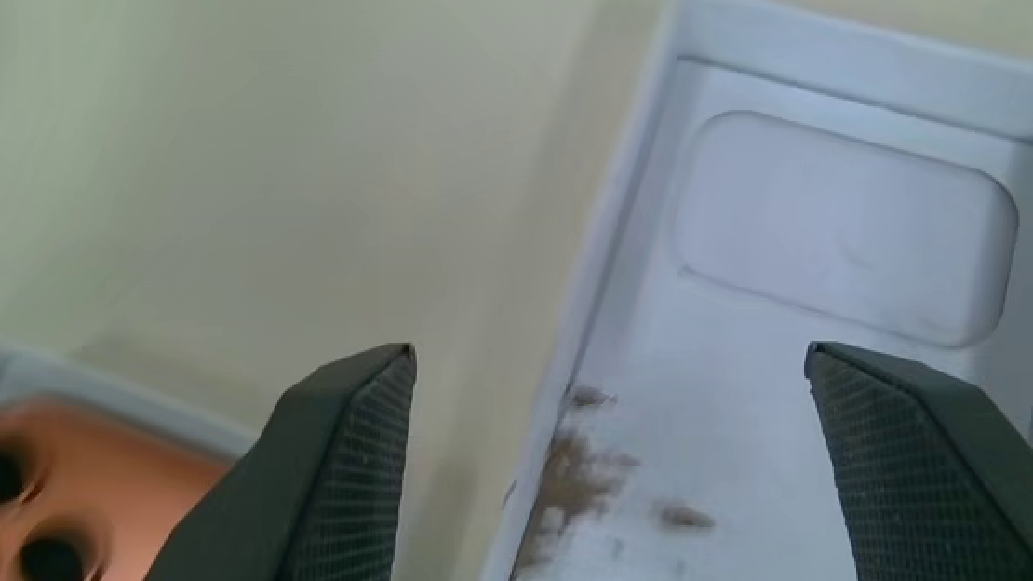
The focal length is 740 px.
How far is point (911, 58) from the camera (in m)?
0.159
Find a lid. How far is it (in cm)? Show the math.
Pixel: (855, 244)
Opposite edges: (683, 186), (1007, 272)
Size in pixels = √((1007 − 683)² + (272 − 186)²) = 335 px
Real size ≈ 7.5 cm
Depth = focal length × real size / size in pixels = 740 × 7.5 / 335 = 16.6 cm
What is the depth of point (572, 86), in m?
0.172
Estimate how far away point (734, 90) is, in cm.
17.4
